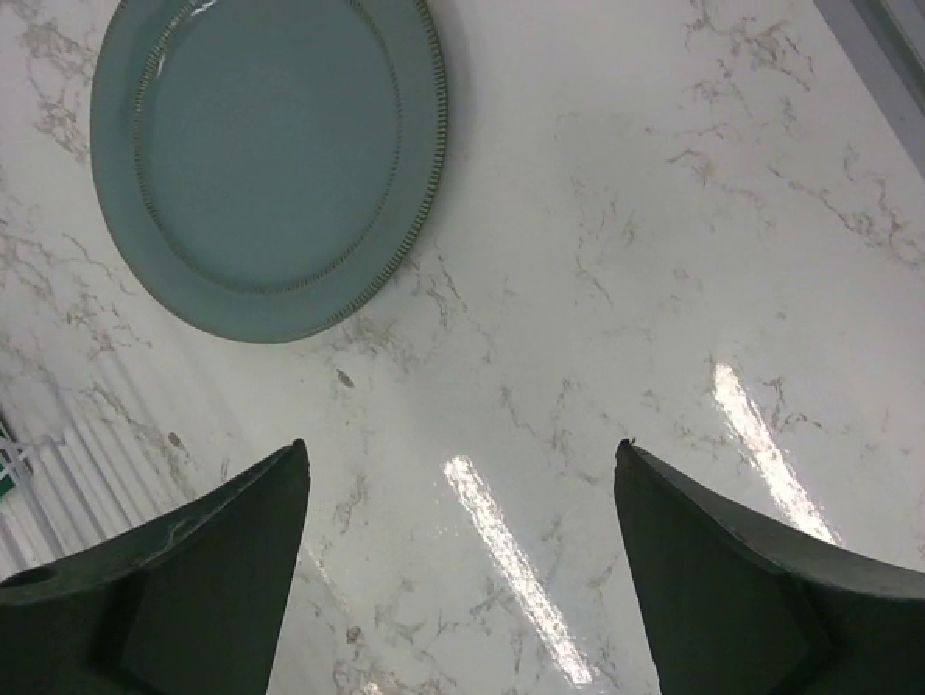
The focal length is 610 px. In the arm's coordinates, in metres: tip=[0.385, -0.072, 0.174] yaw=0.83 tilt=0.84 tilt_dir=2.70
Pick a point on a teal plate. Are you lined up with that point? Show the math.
Teal plate: pixel (268, 133)
Spot straight below the gripper: (565, 394)
Offset right in the picture ≈ -0.163 m
Offset up in the picture ≈ 0.141 m
Picture right, in the arm's axes = (cos(yaw), sin(yaw)) = (cos(0.83), sin(0.83)) = (0.675, 0.738)
Picture up, in the arm's axes = (-sin(yaw), cos(yaw)) = (-0.738, 0.675)
Move = offset right × picture right + offset up × picture up = -0.163 × (0.675, 0.738) + 0.141 × (-0.738, 0.675) = (-0.214, -0.025) m
New position = tip + move = (0.385, -0.072) + (-0.214, -0.025) = (0.171, -0.097) m
Length of the move = √((-0.214)² + (-0.025)²) = 0.215 m
Lined up (within 0.02 m)? 0.215 ≥ 0.02, so no
